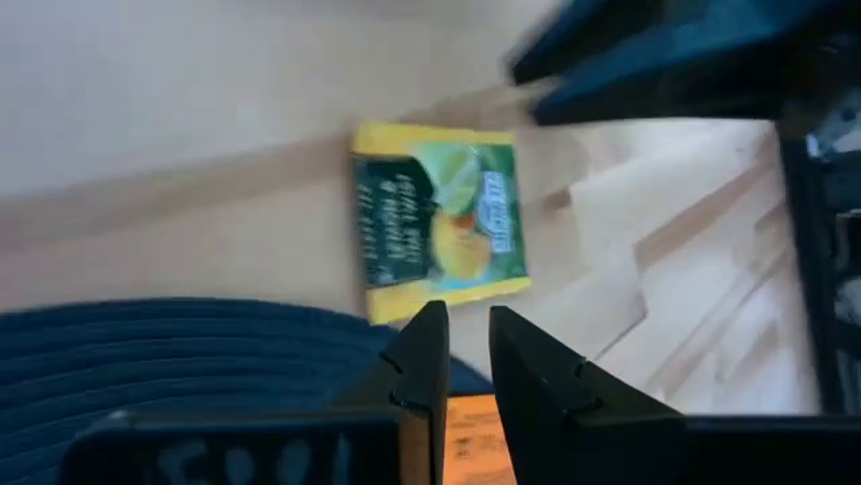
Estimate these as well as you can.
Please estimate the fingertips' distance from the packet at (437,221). 5.6 cm, roughly.
